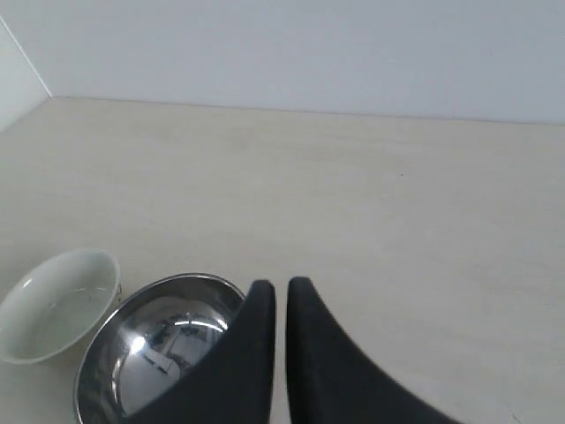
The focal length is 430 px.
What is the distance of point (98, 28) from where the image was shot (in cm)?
73.8

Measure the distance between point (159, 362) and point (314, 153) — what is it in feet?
1.13

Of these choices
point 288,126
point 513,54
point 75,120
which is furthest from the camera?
point 75,120

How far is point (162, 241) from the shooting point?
20.95 inches

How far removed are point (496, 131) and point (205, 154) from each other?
39.6 cm

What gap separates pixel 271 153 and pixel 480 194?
27.7 cm

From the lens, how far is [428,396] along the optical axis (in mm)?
330

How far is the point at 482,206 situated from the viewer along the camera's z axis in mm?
454

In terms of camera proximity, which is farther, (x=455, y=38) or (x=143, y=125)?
(x=143, y=125)

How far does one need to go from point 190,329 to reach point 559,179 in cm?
39.6

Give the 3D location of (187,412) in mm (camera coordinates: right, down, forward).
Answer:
(-13, 30, 61)

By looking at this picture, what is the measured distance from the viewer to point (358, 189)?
20.38 inches

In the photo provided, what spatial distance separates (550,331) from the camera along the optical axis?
344 millimetres

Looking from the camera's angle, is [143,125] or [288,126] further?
[143,125]

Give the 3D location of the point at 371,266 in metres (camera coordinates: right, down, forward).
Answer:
(0.089, 0.071, 0.431)

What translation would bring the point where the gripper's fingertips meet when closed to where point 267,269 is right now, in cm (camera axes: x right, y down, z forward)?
(-1.3, 4.7, 33.8)

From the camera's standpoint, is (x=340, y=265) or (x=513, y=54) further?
(x=513, y=54)

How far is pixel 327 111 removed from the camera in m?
0.65

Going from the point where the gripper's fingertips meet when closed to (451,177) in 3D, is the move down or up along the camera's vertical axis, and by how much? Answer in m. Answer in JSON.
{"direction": "up", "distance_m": 0.052}

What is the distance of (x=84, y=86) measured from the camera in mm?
872

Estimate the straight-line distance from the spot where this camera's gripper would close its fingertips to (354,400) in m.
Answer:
0.06

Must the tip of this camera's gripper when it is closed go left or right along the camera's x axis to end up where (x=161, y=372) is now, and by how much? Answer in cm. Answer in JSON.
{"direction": "left", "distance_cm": 8.9}

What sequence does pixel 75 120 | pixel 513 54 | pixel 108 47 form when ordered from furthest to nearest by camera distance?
pixel 75 120 → pixel 108 47 → pixel 513 54

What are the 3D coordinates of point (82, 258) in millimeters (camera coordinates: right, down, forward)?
(-215, 69, 473)

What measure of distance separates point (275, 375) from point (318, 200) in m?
0.42

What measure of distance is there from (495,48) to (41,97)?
88.6 cm

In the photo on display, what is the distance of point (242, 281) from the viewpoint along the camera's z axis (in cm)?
45.6
